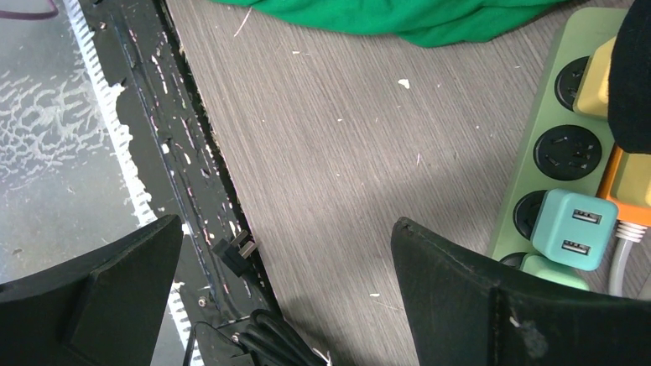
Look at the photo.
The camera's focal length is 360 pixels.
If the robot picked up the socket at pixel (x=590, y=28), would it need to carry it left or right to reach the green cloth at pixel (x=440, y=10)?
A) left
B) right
A

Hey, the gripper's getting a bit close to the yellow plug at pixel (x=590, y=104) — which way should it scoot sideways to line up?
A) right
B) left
A

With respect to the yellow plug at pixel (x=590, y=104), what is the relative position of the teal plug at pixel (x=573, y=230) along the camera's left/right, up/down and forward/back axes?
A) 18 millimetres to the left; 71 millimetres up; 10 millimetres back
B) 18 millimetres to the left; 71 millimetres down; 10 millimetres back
B

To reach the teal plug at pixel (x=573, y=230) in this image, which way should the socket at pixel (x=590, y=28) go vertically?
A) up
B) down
B

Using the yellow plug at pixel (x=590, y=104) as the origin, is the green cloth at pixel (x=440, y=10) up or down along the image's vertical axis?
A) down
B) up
B

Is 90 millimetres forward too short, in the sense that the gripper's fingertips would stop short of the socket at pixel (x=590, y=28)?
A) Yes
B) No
A

